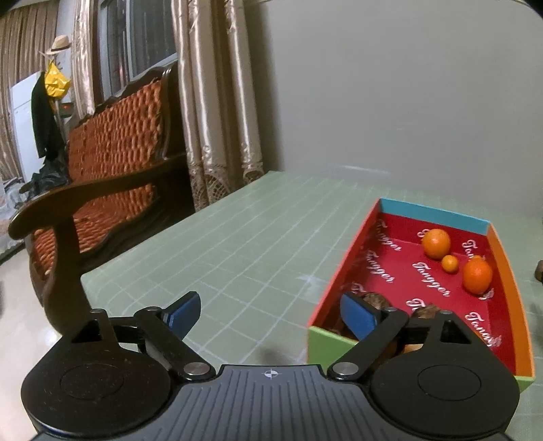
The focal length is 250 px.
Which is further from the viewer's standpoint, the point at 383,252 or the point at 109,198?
the point at 109,198

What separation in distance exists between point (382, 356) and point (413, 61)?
0.60 m

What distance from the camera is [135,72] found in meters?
1.04

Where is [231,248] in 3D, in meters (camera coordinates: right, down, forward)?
(-0.052, 0.019, 0.339)

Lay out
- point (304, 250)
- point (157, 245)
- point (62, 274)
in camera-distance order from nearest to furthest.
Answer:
point (304, 250) < point (157, 245) < point (62, 274)

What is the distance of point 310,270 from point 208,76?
0.55m

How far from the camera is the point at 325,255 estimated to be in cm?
30.9

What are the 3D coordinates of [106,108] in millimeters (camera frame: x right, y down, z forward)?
(-841, -642, 979)

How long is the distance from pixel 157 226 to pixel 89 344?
736 millimetres

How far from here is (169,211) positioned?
76.4 cm

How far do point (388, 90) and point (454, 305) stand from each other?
48.1cm

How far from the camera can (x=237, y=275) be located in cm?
28.5

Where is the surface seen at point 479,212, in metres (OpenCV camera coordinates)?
(0.416, -0.044, 0.380)

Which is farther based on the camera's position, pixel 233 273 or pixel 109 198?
pixel 109 198

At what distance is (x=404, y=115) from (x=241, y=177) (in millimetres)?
476

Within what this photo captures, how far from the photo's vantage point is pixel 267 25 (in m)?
0.53

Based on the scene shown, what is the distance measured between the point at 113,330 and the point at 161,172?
0.68m

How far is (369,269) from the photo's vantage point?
0.898ft

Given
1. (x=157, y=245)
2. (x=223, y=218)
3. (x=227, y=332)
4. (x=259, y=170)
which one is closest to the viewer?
(x=227, y=332)

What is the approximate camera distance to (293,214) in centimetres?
42.1

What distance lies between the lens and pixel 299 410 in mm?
46

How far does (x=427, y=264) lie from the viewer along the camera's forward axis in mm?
268

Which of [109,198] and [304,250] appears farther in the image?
[109,198]
